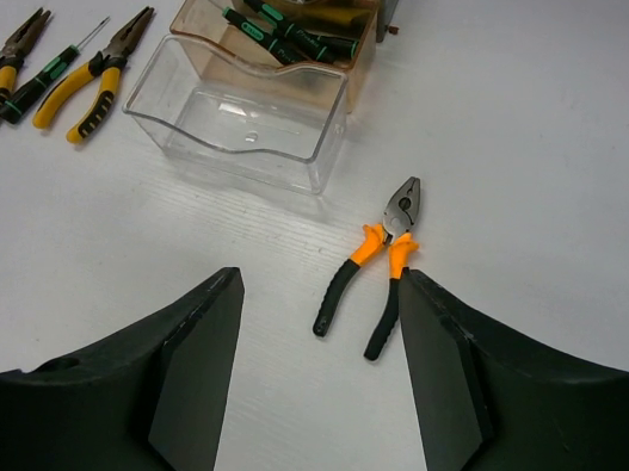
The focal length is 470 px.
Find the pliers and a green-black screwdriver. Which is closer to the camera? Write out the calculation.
Pliers: at (392, 233), depth ≈ 35.8 cm
Green-black screwdriver: at (31, 90), depth ≈ 44.3 cm
Comparison: 35.8 < 44.3
Closer to the camera: pliers
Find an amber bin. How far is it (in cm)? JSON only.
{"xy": [341, 12], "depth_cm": 41.4}
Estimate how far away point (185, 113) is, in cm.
42.8
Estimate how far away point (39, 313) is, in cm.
36.8
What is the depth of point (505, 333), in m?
0.089
